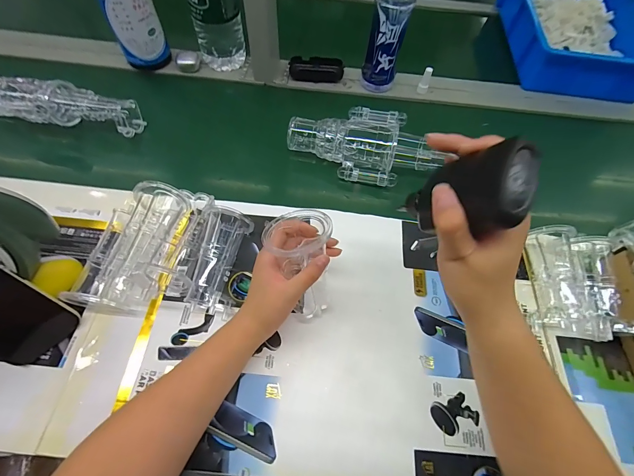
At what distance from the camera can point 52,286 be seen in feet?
1.215

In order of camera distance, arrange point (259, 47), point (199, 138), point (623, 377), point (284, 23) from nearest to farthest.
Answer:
point (623, 377)
point (259, 47)
point (199, 138)
point (284, 23)

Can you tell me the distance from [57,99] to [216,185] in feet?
1.202

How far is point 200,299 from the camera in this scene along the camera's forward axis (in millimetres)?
391

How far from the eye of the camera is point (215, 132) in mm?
758

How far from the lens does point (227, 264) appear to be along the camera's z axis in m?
0.410

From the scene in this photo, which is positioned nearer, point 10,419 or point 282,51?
point 10,419

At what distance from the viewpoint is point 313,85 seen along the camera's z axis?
0.644 metres

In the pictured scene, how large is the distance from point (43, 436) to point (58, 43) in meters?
0.703

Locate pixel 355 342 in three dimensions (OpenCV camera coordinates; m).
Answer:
(0.049, 0.133, 0.392)

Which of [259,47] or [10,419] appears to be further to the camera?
[259,47]

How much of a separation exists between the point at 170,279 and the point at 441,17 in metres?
0.963

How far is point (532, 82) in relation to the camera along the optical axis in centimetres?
65.1

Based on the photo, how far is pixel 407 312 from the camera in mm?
412

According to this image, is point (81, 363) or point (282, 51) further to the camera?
point (282, 51)

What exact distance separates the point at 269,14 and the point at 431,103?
35.7 cm

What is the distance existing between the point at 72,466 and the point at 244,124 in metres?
0.708

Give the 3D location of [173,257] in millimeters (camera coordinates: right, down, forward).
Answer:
(-189, 26, 408)

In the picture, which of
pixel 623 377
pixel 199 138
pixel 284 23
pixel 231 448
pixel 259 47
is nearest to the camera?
pixel 231 448

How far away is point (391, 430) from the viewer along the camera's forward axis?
348mm

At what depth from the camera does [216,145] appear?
778 millimetres

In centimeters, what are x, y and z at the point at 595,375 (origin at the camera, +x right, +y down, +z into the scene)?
(35.1, 17.3, 38.9)

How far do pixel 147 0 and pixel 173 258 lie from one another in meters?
0.477
